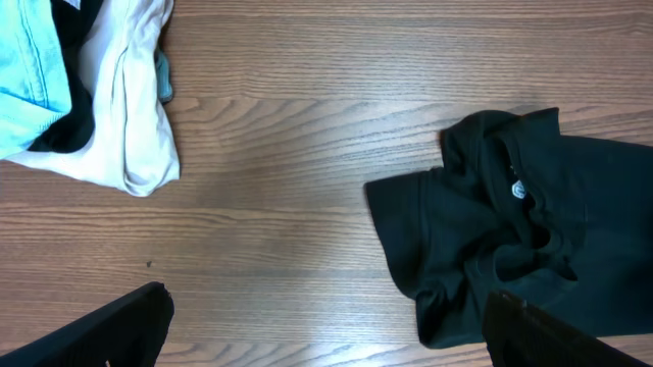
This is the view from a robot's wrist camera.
Your fingertips get to the light blue printed garment at pixel (35, 93) if you move the hand 22.0 centimeters left, 2.5 centimeters up and 18.1 centimeters forward.
Aligning the TCP with the fabric at pixel (128, 161) requires a shift to the left.
Ignoring sideways offset, the black garment at pixel (520, 220) is ahead of the fingertips along the tool axis by 23.0 centimeters.
In the gripper's forward direction, the gap from the tips to the fabric at pixel (128, 161) measures 24.1 centimeters.
The arm's lateral step to align the jaws with the black garment at pixel (520, 220) is 20.8 centimeters right.
